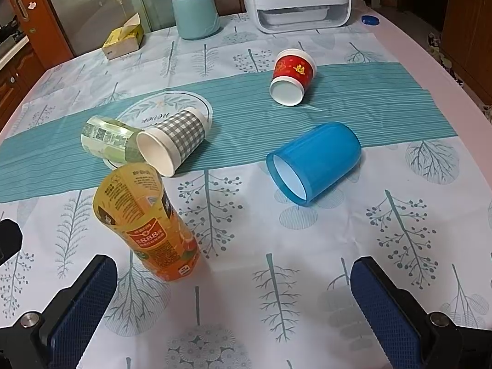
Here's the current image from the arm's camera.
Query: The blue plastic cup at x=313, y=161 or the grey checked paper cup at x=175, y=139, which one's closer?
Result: Closer: the blue plastic cup
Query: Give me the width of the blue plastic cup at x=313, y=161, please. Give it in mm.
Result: Just about 68 millimetres.
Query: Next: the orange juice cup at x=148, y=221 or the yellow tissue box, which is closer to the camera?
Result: Going with the orange juice cup.
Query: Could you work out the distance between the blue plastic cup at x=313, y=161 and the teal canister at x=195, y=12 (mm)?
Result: Approximately 538 millimetres.
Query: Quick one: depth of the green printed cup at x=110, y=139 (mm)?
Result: Roughly 385 millimetres from the viewpoint.
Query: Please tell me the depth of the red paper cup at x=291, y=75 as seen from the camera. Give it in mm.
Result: Estimated at 404 millimetres.
